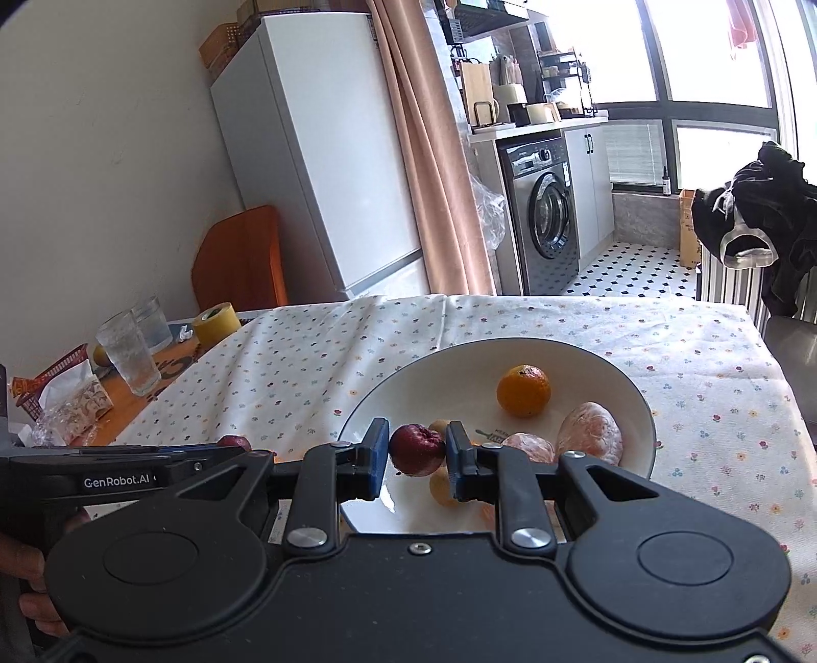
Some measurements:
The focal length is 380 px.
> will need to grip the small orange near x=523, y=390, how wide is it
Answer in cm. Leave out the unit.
3.9
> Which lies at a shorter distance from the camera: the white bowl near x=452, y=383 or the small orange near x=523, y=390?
small orange
